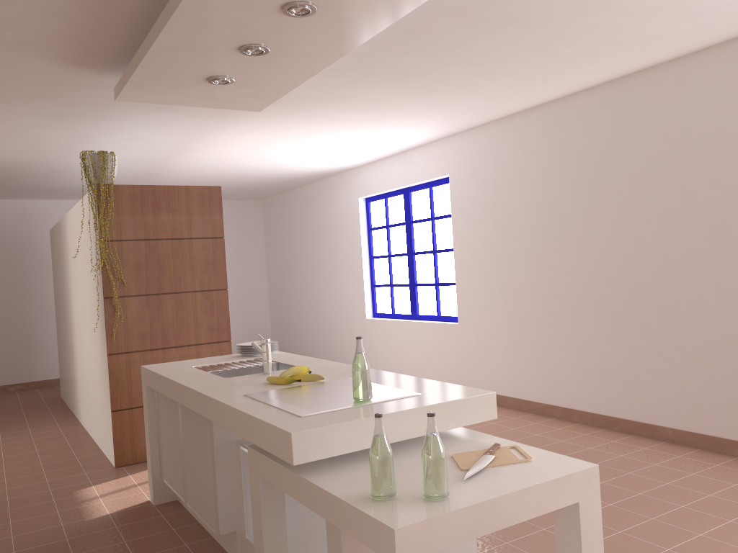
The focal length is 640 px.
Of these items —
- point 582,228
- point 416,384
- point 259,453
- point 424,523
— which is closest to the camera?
point 424,523

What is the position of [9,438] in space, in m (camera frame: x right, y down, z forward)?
(-3.17, 1.43, 5.64)

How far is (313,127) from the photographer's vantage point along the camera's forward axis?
211 inches

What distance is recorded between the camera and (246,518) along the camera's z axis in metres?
2.75

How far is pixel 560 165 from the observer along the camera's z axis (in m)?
4.94

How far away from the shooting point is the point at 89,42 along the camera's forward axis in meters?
3.18

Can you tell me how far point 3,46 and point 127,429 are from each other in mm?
2620

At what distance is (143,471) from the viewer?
14.3 ft

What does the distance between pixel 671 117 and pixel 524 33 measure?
1.34 metres

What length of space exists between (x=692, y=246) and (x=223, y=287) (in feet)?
10.8

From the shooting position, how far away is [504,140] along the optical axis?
214 inches

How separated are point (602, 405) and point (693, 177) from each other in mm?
1757

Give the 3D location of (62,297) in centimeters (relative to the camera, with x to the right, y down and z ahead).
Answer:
(-329, 23, 685)

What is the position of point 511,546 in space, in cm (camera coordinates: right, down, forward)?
(64, 121, 286)

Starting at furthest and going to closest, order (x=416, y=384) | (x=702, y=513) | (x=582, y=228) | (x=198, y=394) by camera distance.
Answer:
1. (x=582, y=228)
2. (x=702, y=513)
3. (x=198, y=394)
4. (x=416, y=384)

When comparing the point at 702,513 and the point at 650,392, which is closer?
the point at 702,513

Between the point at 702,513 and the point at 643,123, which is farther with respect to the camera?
the point at 643,123

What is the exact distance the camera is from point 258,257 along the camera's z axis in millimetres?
10073

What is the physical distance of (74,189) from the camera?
309 inches

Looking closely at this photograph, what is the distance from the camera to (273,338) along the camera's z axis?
10069 mm

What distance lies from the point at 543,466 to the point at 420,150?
490 cm

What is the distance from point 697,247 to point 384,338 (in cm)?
385

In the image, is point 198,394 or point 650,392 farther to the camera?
point 650,392
